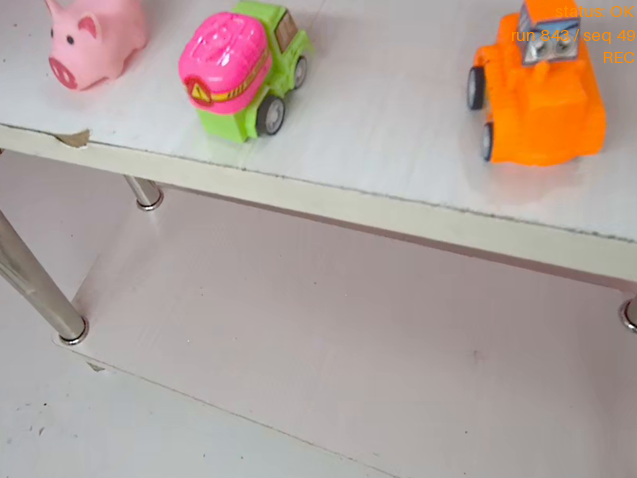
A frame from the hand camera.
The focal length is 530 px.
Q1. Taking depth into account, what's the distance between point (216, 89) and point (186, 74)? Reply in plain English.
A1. Going straight from point (216, 89) to point (186, 74) covers 1.3cm.

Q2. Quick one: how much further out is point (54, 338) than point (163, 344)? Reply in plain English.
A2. The range offset of point (54, 338) beyond point (163, 344) is 8.1cm.

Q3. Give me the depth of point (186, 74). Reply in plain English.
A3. From where the picture was taken, point (186, 74) is about 18.1cm away.

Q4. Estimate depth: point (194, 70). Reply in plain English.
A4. The camera sees point (194, 70) at a depth of 17.9cm.

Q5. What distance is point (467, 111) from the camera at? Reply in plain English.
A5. Along the camera's viewing axis, point (467, 111) is 19.8cm out.

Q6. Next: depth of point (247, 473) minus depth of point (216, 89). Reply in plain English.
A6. Relative to the camera, point (247, 473) is deeper than point (216, 89) by 29.0cm.

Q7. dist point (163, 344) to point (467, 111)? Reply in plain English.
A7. Measured in 3D, the distance from point (163, 344) to point (467, 111) is 36.2cm.

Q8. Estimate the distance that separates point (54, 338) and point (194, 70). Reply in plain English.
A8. The estimated distance from point (194, 70) to point (54, 338) is 48.1cm.

